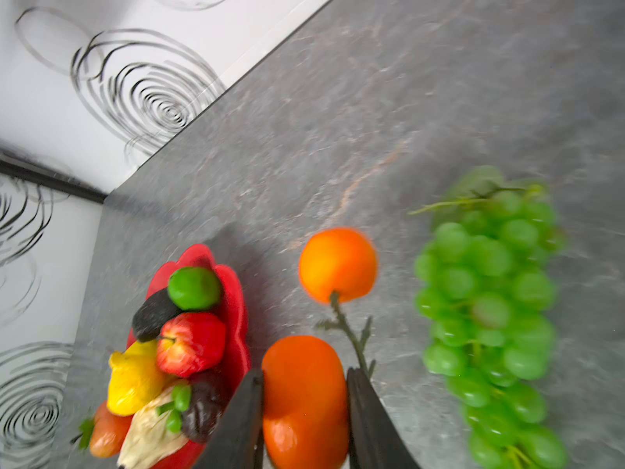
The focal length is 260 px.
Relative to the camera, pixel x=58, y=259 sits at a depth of 27.3 in.
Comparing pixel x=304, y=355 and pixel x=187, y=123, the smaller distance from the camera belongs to pixel x=304, y=355.
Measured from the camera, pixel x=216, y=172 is 17.5 in away.
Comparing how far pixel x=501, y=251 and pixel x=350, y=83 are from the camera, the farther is pixel x=350, y=83.
